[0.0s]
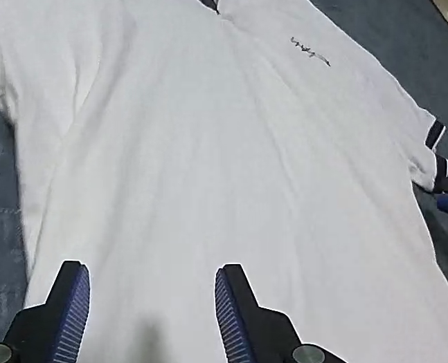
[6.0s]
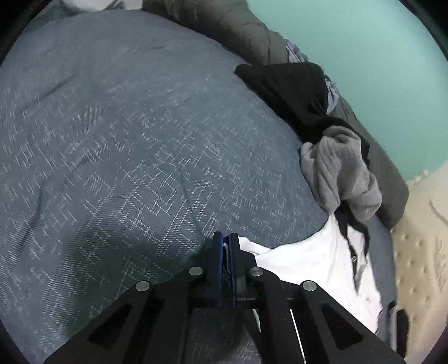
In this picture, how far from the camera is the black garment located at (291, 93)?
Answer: 42.4 cm.
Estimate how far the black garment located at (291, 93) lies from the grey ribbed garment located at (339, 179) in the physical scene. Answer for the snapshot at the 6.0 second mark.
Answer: 29.1 cm.
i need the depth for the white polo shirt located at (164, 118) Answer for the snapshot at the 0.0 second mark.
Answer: 28.2 cm.
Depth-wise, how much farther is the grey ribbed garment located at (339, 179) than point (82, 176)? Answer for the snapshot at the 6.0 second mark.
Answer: 20.0 cm.
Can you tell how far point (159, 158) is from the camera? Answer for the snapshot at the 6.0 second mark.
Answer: 16.1 cm.
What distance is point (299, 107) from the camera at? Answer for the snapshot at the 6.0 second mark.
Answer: 41.4 cm.
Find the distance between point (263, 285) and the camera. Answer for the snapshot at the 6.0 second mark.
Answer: 7.5 cm.
